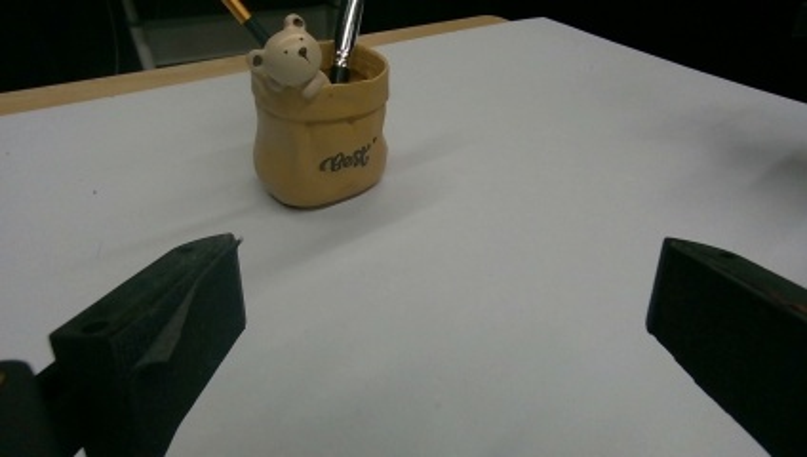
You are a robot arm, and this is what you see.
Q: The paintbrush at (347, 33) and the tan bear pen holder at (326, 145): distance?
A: roughly 7.6 cm
